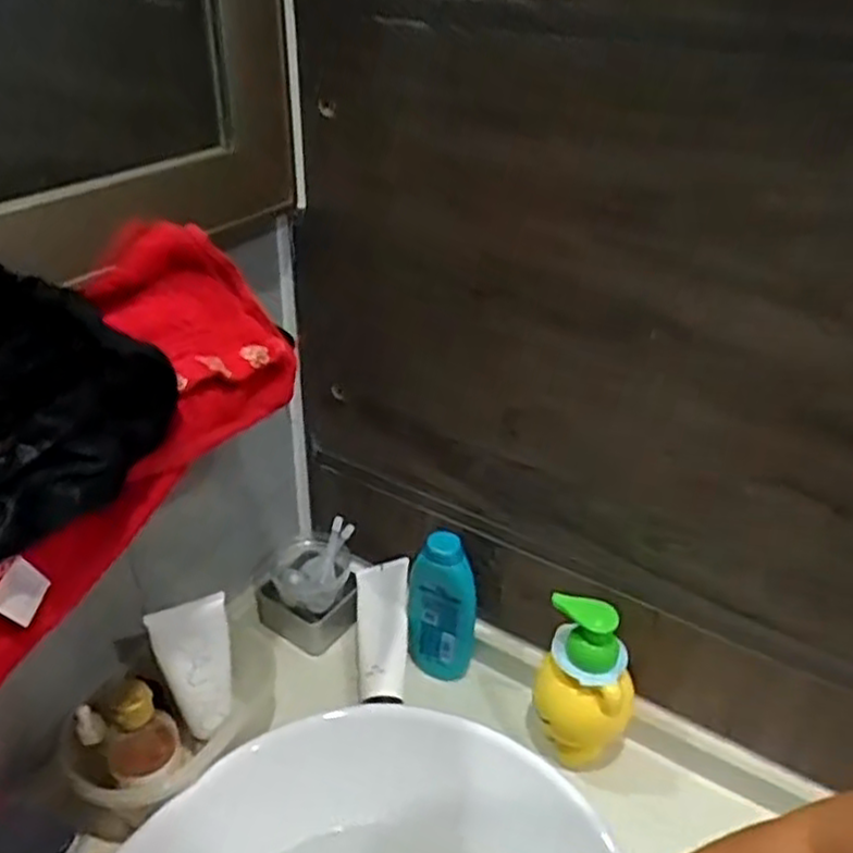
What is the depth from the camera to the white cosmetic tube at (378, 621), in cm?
75.6
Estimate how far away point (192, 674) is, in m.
0.617
